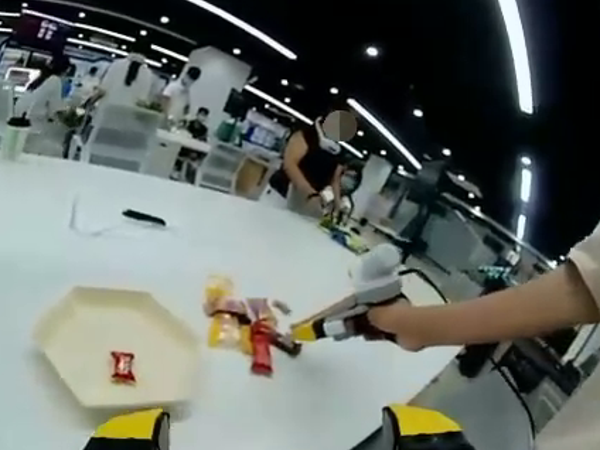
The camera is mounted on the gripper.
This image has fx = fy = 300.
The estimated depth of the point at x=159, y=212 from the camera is 80 cm.
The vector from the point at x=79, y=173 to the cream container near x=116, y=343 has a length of 78 cm.
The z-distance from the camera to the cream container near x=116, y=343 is 31 cm.
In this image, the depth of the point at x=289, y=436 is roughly 31 cm.
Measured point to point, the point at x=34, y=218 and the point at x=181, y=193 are 67 cm apart.
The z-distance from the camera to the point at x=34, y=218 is 45 cm.
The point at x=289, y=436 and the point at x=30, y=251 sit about 51 cm from each other.
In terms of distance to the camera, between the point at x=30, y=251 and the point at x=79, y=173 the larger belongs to the point at x=79, y=173.
